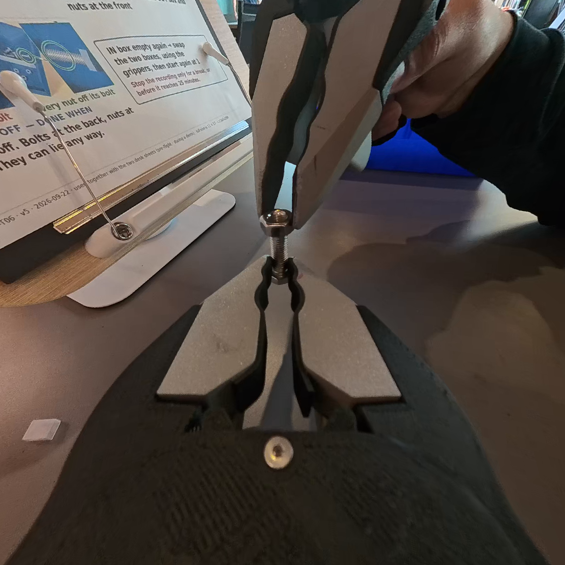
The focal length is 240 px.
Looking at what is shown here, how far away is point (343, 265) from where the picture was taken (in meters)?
0.26

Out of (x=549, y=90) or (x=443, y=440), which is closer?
(x=443, y=440)

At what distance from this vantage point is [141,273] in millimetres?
251

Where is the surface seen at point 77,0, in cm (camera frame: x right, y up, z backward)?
(-13.4, 18.4, -15.9)

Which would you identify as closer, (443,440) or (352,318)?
(443,440)

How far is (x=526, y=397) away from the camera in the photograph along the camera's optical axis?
0.17m

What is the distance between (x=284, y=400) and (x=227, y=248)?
0.582 feet

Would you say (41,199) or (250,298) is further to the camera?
(41,199)

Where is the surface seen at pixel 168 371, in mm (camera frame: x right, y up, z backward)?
(-33, -26, -70)

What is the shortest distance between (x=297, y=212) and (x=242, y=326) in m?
0.06

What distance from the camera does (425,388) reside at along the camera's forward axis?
0.217 ft

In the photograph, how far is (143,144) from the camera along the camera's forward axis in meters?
0.18

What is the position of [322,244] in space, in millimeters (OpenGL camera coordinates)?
(46, 44, -282)

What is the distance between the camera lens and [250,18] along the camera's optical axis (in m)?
2.00

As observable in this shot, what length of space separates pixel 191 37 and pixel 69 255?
23.4 centimetres

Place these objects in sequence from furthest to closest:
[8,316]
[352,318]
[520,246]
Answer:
[520,246] → [8,316] → [352,318]

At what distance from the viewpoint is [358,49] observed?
0.10 m

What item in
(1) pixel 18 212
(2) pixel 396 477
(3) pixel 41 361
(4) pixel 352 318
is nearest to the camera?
(2) pixel 396 477

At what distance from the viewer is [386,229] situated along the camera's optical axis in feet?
0.97

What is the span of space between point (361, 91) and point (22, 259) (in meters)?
0.18

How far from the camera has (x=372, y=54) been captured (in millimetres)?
99

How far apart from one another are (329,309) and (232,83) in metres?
0.29

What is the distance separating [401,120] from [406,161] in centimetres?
22.3
